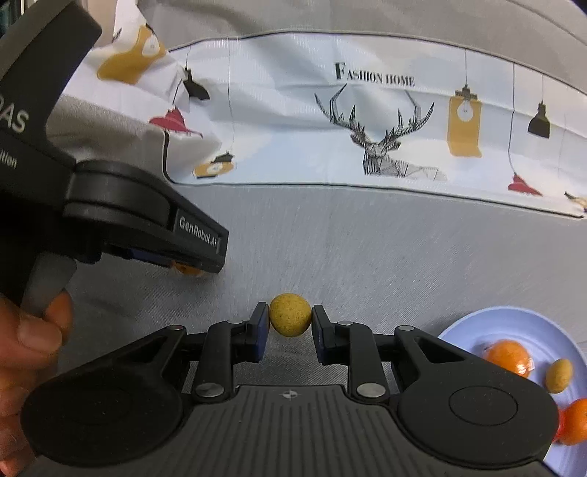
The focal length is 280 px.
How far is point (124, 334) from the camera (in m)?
0.192
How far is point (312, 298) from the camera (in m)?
0.220
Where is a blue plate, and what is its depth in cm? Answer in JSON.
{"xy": [498, 317], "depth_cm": 16.7}
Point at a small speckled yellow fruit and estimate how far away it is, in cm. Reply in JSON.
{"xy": [290, 312], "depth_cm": 13.5}
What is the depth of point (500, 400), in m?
0.042
